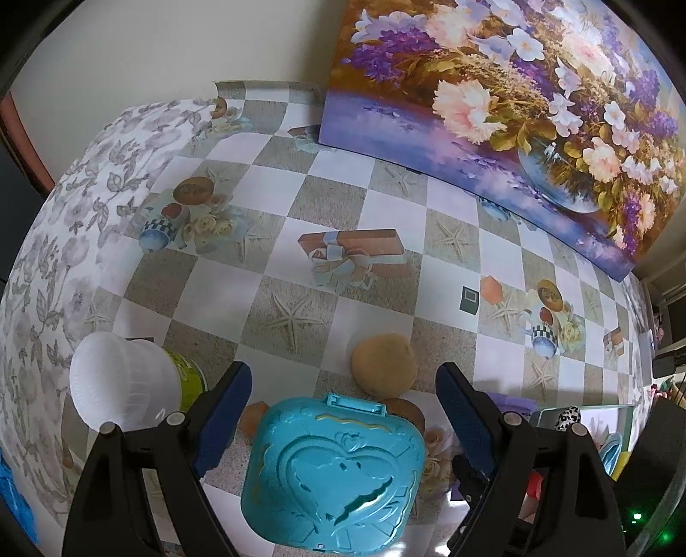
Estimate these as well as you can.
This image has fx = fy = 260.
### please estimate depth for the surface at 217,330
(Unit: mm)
About 195 mm from the camera.

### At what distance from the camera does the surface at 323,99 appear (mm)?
Close to 269 mm.

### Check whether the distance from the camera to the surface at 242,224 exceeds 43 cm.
No.

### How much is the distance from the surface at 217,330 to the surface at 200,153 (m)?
Straight line: 0.229 m.

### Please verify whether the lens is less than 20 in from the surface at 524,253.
Yes.

